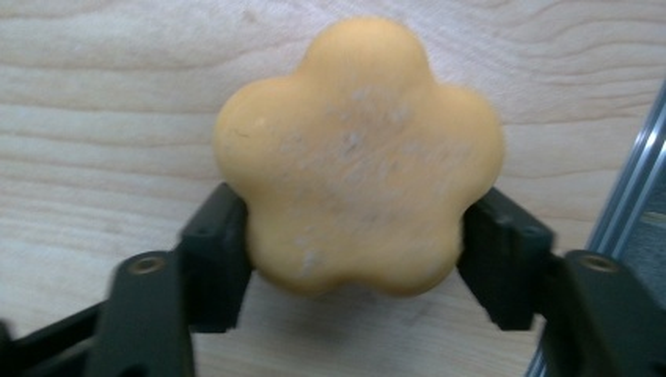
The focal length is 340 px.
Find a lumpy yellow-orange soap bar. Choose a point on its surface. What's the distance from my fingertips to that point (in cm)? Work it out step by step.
Where the fingertips would meet: pixel (359, 214), depth ≈ 11.2 cm
Lumpy yellow-orange soap bar: pixel (358, 146), depth ≈ 6.8 cm
Forward = object depth − fingertip depth = 6.8 − 11.2 = -4.4 cm
Right of the fingertips ≈ -0.4 cm
Down from the fingertips ≈ -1.7 cm
Distance = √(forward² + right² + down²) = √((-4.4)² + (-0.4)² + (-1.7)²) = 4.7 cm
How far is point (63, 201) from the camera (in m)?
0.102
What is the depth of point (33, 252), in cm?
10.6
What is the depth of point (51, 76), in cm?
9.4
